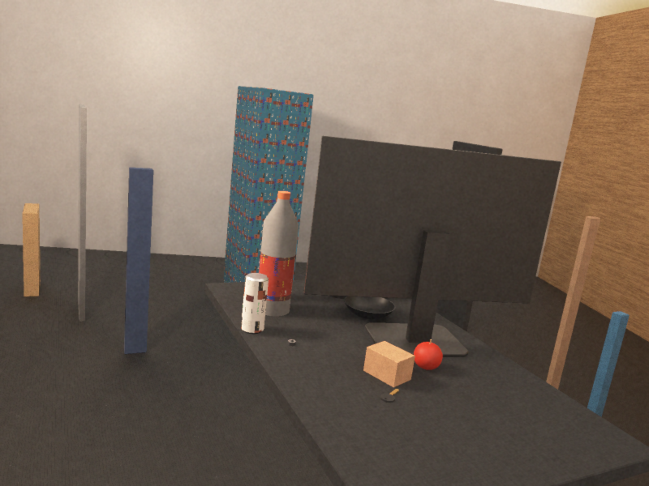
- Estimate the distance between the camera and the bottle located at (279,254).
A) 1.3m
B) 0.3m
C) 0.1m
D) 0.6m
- A
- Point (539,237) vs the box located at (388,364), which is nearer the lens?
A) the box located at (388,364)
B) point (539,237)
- A
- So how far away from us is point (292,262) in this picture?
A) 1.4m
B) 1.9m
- A
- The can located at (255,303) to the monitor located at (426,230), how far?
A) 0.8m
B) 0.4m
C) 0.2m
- B
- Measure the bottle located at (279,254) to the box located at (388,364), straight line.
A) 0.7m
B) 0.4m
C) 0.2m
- B
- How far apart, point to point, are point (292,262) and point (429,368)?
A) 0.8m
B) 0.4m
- B
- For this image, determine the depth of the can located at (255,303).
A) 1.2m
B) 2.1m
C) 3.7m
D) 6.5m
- A
